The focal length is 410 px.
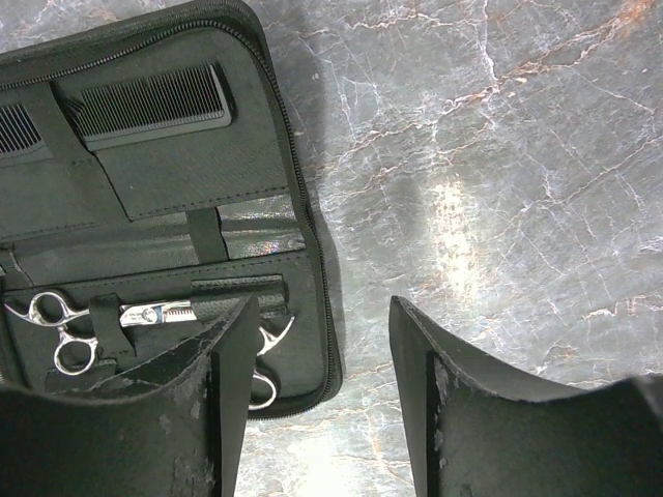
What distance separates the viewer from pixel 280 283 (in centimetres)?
22.3

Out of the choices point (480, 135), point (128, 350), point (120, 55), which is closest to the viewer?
point (120, 55)

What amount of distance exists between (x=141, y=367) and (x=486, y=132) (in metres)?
0.180

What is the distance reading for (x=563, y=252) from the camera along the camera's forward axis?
20.5 cm

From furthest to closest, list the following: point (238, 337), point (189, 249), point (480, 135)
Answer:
point (189, 249) > point (480, 135) > point (238, 337)

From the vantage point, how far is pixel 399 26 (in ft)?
0.622

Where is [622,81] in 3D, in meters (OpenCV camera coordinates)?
(0.133, -0.076, 0.182)

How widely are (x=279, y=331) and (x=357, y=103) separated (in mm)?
130

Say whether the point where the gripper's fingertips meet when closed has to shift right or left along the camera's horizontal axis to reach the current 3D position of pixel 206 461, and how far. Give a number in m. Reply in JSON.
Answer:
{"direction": "left", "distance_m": 0.024}

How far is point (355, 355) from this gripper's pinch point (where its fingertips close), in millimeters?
98

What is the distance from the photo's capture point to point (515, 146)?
7.70 inches

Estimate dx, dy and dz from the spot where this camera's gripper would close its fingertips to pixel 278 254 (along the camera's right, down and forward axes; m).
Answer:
(-0.026, -0.018, 0.071)

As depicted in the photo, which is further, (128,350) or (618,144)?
(128,350)

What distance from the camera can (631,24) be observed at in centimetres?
17.6

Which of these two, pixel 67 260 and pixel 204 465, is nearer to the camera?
pixel 204 465

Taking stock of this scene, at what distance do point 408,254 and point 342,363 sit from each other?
3.02 inches

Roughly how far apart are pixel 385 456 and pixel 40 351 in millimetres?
229

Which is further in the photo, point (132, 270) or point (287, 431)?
point (287, 431)

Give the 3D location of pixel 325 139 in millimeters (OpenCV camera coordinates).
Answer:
(-2, -56, 208)

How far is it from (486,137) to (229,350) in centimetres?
16.0

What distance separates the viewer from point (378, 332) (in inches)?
9.07

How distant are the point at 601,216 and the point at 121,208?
0.810ft

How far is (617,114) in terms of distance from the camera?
186 mm

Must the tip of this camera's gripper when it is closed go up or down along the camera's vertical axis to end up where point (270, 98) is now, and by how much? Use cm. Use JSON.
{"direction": "up", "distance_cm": 8.7}

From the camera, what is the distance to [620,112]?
0.608 feet

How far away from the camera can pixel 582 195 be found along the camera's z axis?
19.7 cm

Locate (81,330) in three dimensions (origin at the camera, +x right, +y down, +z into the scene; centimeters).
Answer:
(-15.3, 5.0, 24.8)
